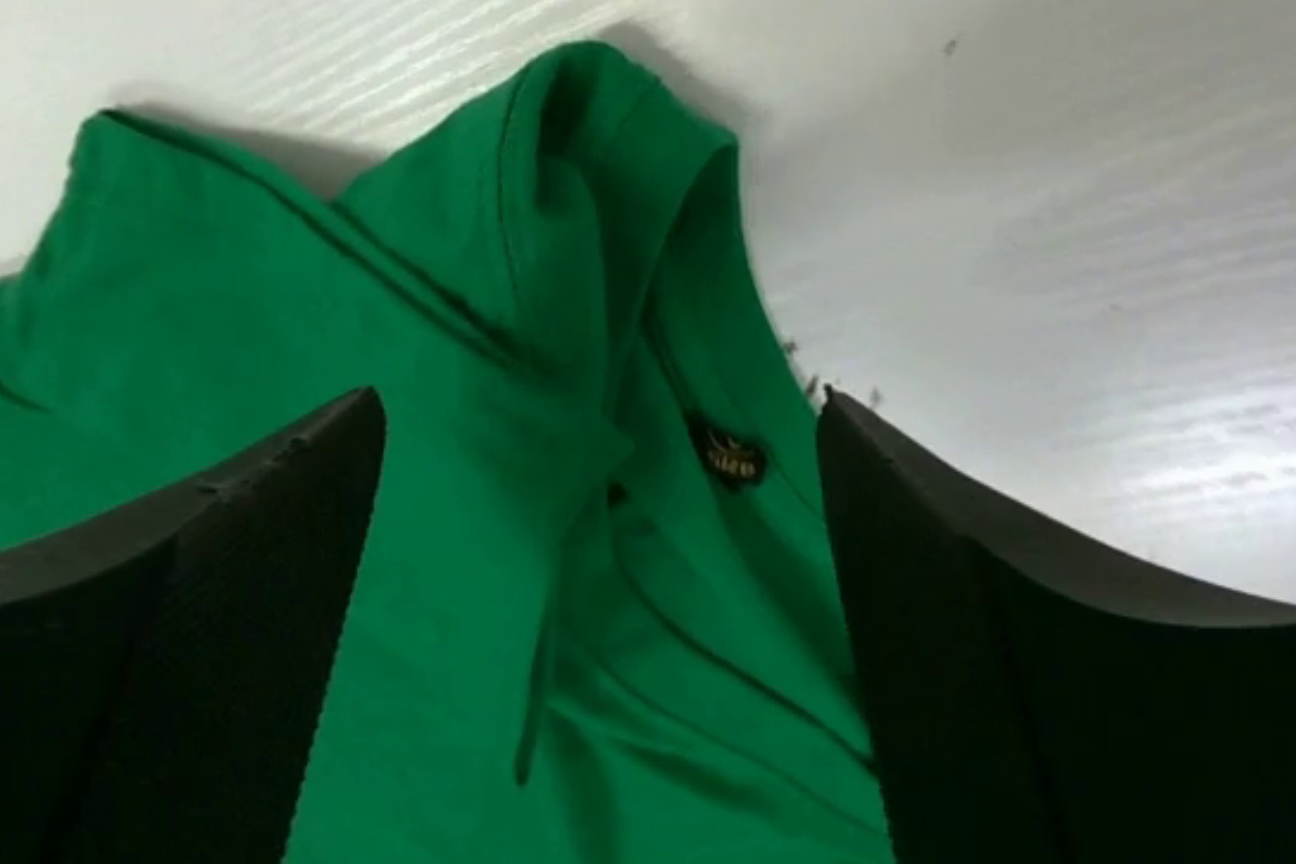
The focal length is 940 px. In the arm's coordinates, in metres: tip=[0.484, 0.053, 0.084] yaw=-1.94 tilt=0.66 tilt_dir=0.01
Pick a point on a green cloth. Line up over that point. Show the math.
Green cloth: pixel (589, 679)
Going straight down, the gripper lands at: (688, 309)
Gap right in the image ≈ -0.022 m
Gap up in the image ≈ -0.100 m
Image right, in the arm's axes = (cos(yaw), sin(yaw)) = (cos(-1.94), sin(-1.94)) = (-0.361, -0.933)
Image up, in the arm's axes = (-sin(yaw), cos(yaw)) = (0.933, -0.361)
Move = gap right × image right + gap up × image up = -0.022 × (-0.361, -0.933) + (-0.100) × (0.933, -0.361) = (-0.085, 0.057) m
Target = tip + move = (0.484, 0.053) + (-0.085, 0.057) = (0.399, 0.110) m
Distance to move = √((-0.085)² + 0.057²) = 0.102 m
Lined up before moving (within 0.02 m)? 0.102 ≥ 0.02, so no
